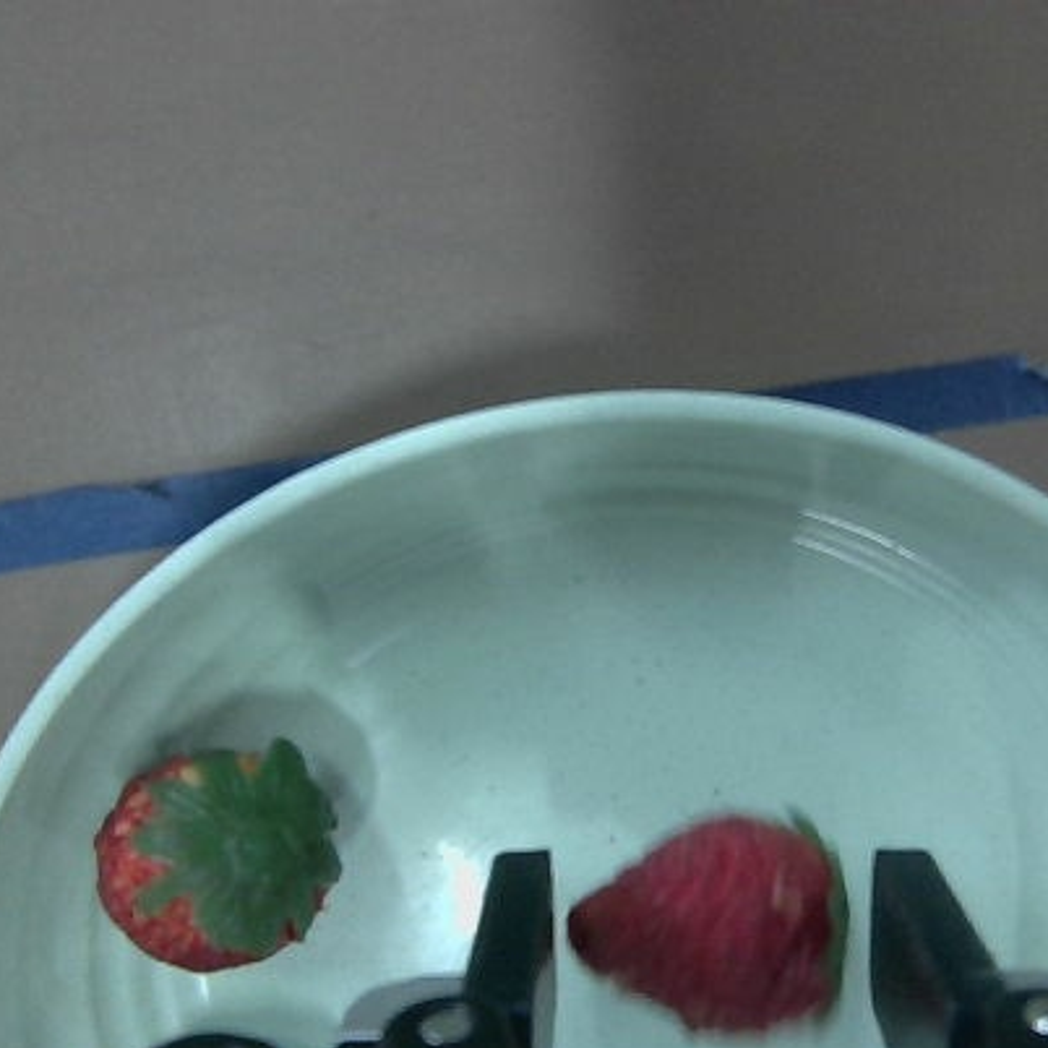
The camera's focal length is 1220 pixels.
[request] Find the true width of the strawberry seen at [212, 845]. (in cm)
[reply] 2.9 cm
